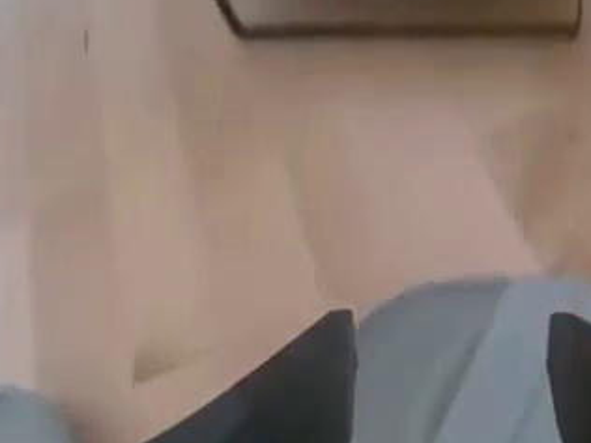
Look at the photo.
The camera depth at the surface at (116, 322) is 31.0 cm.
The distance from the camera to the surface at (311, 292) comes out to 28.2 cm.
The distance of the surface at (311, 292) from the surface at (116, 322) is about 9.8 cm.
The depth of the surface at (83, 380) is 29.9 cm.
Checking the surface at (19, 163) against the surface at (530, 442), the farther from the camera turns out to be the surface at (19, 163).
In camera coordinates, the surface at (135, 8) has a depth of 44.1 cm.
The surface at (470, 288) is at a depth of 23.2 cm.
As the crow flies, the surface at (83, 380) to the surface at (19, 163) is 15.7 cm.
